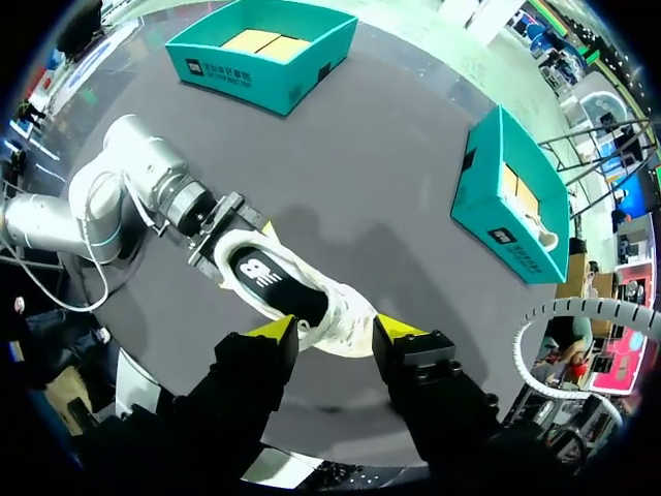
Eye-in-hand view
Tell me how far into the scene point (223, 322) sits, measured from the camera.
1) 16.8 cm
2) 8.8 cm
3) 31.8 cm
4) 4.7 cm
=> 3
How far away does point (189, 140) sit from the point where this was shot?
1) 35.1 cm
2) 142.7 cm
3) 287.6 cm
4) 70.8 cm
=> 1
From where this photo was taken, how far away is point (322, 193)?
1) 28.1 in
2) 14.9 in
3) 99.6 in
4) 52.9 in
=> 2
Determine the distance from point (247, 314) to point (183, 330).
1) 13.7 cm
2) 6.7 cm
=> 1
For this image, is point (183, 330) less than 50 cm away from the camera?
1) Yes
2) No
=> 1
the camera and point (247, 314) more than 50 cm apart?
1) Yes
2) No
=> 2
